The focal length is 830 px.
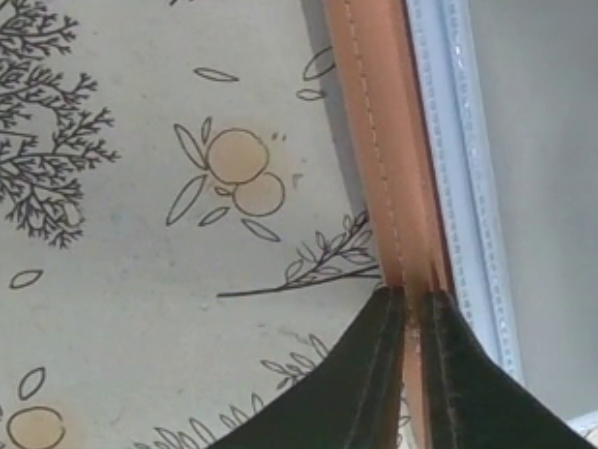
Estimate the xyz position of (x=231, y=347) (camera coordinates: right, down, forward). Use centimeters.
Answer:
(-1.1, 2.2, 15.4)

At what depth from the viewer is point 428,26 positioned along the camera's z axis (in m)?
0.13

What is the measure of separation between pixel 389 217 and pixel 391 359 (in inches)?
1.27

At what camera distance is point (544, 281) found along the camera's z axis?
0.467 feet

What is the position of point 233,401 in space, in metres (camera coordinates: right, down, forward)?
(-0.011, 0.032, 0.158)

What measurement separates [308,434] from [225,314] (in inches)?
2.73

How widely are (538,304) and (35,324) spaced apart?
87 millimetres

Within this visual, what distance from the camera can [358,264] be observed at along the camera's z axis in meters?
0.15

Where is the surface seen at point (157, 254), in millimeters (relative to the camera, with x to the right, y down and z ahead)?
(-23, 5, 148)

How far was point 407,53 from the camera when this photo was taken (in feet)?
0.45

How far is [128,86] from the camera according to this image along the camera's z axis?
5.48 inches

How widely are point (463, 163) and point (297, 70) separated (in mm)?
32

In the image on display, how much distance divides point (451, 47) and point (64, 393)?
91 millimetres

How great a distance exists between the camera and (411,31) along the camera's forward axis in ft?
0.44

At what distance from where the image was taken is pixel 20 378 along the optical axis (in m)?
0.15

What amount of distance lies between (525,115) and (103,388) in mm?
88

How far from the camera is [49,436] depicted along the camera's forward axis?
158mm

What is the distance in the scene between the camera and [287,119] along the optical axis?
0.14 meters
